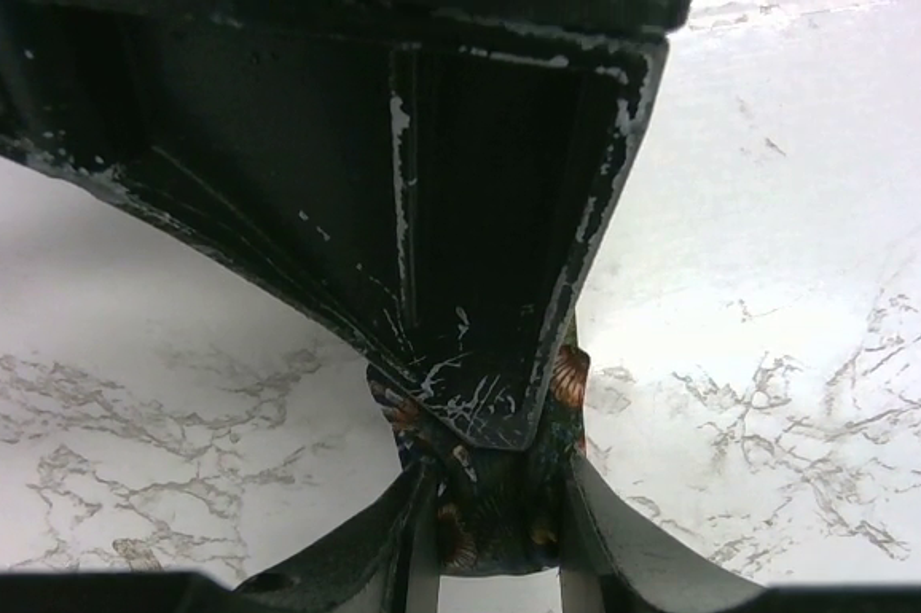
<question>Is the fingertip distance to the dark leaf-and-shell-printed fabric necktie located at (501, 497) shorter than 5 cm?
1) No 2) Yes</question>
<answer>2</answer>
